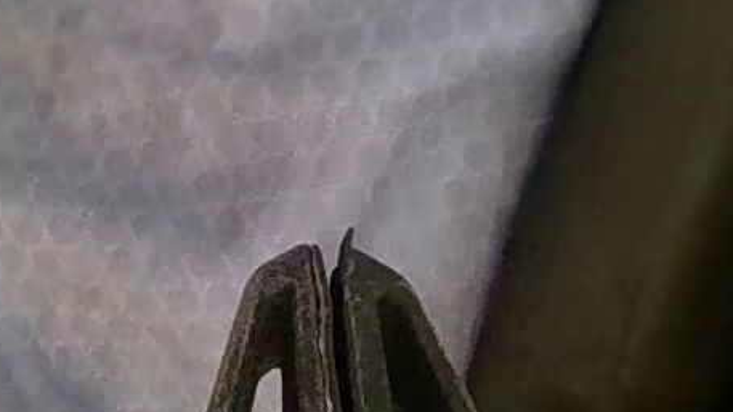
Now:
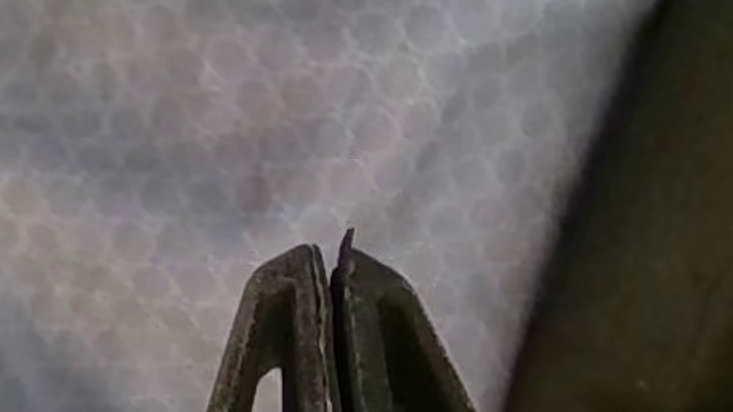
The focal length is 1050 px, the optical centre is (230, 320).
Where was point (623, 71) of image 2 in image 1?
[549, 111]
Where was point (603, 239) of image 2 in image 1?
[539, 258]
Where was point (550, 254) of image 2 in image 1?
[494, 272]
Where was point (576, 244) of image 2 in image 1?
[516, 263]
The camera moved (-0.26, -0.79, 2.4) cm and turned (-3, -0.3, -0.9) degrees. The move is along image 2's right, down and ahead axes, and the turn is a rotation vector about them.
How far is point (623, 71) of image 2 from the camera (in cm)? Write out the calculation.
Match in image 1: (549, 111)
Lens distortion: small
Without the rotation = (549, 111) rotated by (3, 0.3, 0.9) degrees = (563, 58)
Disparity in x = 563 - 623 = -60 px
Pixels from centre = 563 - 230 = 333 px
Depth = (focal length * move right - pixels from centre * move ahead) / disparity = (1050 * (-0.26) - 333 * 2.4) / (-60) = (-273 - 799.2) / (-60) = -1072.2 / (-60) = 17.9 cm
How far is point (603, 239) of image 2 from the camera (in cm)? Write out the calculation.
Match in image 1: (539, 258)
Lens distortion: small
Without the rotation = (539, 258) rotated by (3, 0.3, 0.9) degrees = (548, 207)
Disparity in x = 548 - 603 = -55 px
Pixels from centre = 548 - 230 = 318 px
Depth = (focal length * move right - pixels from centre * move ahead) / disparity = (1050 * (-0.26) - 318 * 2.4) / (-55) = (-273 - 763.2) / (-55) = -1036.2 / (-55) = 18.8 cm
